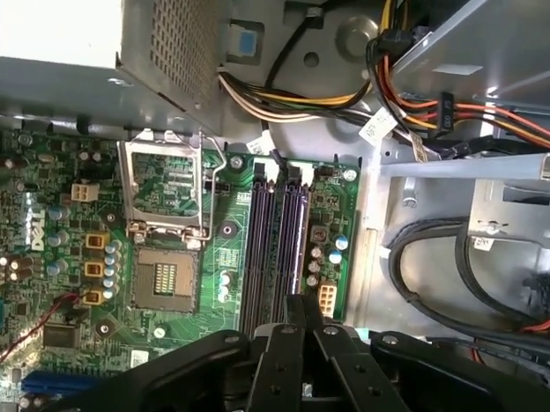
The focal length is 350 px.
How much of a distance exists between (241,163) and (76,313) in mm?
145

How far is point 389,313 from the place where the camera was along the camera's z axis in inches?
9.68

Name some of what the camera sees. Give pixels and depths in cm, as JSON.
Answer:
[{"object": "bare processor socket", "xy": [166, 276], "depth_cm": 22.4}]

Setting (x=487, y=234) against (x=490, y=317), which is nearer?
(x=487, y=234)

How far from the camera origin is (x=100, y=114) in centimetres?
16.7

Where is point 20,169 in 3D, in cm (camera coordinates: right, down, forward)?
(-15.9, -2.3, 21.7)

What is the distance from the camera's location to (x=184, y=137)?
0.192 meters

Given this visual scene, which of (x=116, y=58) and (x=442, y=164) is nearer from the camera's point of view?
(x=116, y=58)

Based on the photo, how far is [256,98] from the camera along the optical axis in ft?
0.686

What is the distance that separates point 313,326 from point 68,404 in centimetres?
7.8

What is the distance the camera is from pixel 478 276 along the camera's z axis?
0.801 feet

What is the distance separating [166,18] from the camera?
0.103 metres

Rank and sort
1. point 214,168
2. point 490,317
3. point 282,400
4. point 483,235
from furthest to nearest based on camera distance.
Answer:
point 490,317, point 214,168, point 483,235, point 282,400

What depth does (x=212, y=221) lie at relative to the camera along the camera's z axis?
0.215 metres

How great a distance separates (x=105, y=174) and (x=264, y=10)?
0.144m

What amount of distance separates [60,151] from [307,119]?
0.156 m

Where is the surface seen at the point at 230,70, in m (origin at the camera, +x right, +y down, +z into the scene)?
(-0.028, -0.086, 0.222)

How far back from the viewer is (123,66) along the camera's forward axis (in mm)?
78
